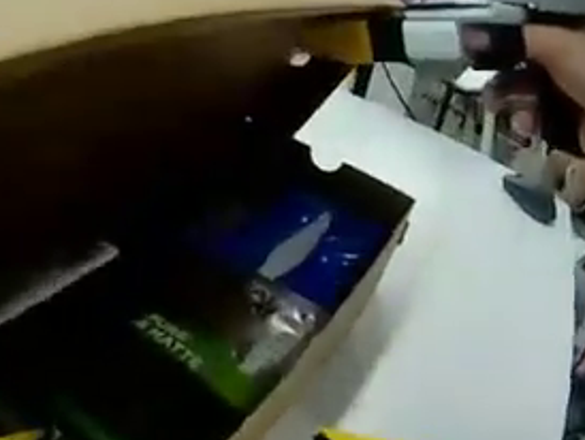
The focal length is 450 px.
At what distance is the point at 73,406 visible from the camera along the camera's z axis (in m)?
0.16

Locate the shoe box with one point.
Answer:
(263, 419)

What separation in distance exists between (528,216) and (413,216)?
0.730 feet

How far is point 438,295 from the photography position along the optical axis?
38.5cm

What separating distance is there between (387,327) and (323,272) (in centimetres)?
10.0

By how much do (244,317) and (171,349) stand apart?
0.142 ft

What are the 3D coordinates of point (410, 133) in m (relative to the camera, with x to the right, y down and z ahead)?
(0.197, -0.138, 0.707)

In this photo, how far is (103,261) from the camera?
0.23 meters

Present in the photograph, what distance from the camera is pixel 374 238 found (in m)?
0.31

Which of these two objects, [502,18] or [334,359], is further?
[334,359]

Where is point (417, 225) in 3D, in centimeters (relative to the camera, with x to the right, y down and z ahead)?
(13.6, 0.5, 47.4)

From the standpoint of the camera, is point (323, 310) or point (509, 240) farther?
point (509, 240)

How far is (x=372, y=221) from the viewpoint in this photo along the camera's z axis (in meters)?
0.33

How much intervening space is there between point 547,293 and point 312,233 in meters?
0.31

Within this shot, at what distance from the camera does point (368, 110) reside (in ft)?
2.46

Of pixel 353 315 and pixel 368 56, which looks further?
pixel 353 315

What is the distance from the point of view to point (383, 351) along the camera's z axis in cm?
31.6

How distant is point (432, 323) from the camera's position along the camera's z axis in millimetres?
353
